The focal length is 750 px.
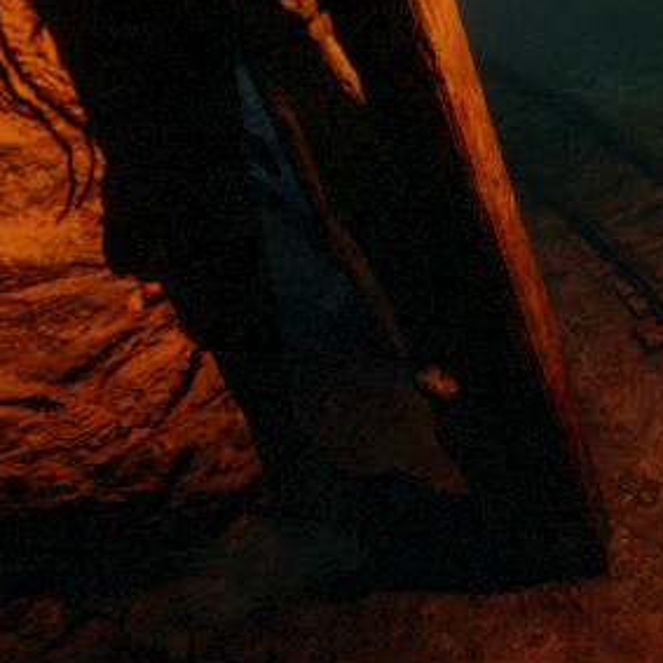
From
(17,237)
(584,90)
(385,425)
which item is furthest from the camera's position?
(584,90)

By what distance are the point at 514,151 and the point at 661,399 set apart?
266 cm

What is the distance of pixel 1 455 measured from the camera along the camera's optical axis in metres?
2.44

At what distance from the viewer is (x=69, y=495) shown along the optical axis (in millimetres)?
2673

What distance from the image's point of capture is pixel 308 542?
385 centimetres

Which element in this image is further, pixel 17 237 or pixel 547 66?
pixel 547 66

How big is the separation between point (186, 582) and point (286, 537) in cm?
49

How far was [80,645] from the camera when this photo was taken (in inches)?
137

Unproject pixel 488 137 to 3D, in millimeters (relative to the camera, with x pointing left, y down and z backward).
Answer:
(-446, -549, -2024)

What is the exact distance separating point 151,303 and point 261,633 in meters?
2.17

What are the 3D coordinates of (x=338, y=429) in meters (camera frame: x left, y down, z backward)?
(-0.08, 0.59, -4.79)

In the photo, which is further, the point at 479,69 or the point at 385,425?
the point at 479,69

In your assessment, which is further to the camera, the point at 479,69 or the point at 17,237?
the point at 479,69

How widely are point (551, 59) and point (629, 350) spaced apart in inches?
157

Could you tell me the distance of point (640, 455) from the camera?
365 centimetres

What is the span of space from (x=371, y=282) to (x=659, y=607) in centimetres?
231

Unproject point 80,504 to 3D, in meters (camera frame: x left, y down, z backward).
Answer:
(0.80, 0.56, -2.74)

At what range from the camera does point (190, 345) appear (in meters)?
2.74

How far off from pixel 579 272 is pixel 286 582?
255 cm

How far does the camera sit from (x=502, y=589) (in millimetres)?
3593

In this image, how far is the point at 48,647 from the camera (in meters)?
3.36

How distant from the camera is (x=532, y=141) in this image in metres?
5.94

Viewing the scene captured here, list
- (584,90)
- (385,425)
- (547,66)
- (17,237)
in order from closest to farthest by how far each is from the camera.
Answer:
(17,237)
(385,425)
(584,90)
(547,66)
